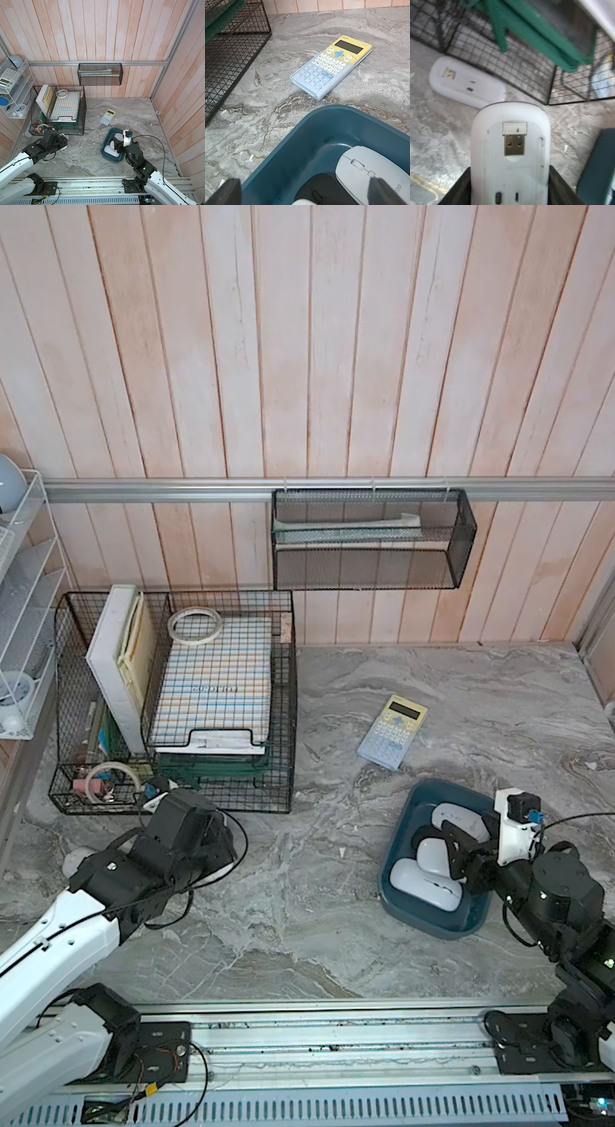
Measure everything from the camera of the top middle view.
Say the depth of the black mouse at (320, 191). 22.9 centimeters
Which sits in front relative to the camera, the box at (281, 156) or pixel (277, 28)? The box at (281, 156)
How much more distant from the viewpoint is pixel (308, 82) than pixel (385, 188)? 26.6 centimeters
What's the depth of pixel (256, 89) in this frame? 39.3 centimeters
